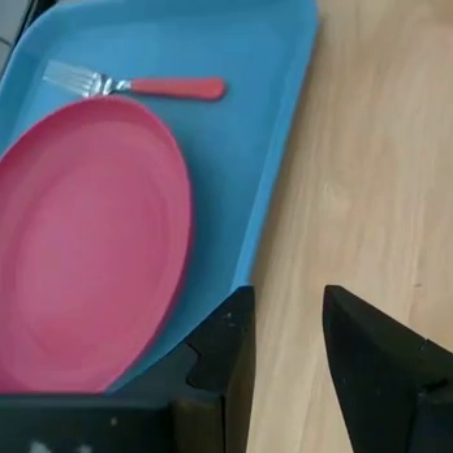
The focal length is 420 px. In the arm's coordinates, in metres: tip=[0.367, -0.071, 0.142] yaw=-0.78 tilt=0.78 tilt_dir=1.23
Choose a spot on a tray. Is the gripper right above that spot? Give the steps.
Tray: at (236, 39)
Where the gripper would land: (373, 353)
Gap right in the image: about -0.086 m
Gap up in the image: about 0.256 m
Image right, in the arm's axes = (cos(yaw), sin(yaw)) = (cos(-0.78), sin(-0.78)) = (0.711, -0.703)
Image up, in the arm's axes = (-sin(yaw), cos(yaw)) = (0.703, 0.711)
Move = gap right * image right + gap up * image up = -0.086 * (0.711, -0.703) + 0.256 * (0.703, 0.711) = (0.119, 0.242) m
New position = tip + move = (0.367, -0.071) + (0.119, 0.242) = (0.486, 0.171) m
Distance to move = sqrt(0.119^2 + 0.242^2) = 0.270 m
Lined up (within 0.02 m)? 0.270 >= 0.02, so no
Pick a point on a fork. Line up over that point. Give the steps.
Fork: at (80, 80)
Where the gripper would land: (373, 353)
Gap right in the image: about -0.262 m
Gap up in the image: about 0.278 m
Image right, in the arm's axes = (cos(yaw), sin(yaw)) = (cos(-0.78), sin(-0.78)) = (0.711, -0.703)
Image up, in the arm's axes = (-sin(yaw), cos(yaw)) = (0.703, 0.711)
Move = gap right * image right + gap up * image up = -0.262 * (0.711, -0.703) + 0.278 * (0.703, 0.711) = (0.009, 0.382) m
New position = tip + move = (0.367, -0.071) + (0.009, 0.382) = (0.376, 0.311) m
Distance to move = sqrt(0.009^2 + 0.382^2) = 0.382 m
Lined up before moving (within 0.02 m)? 0.382 >= 0.02, so no
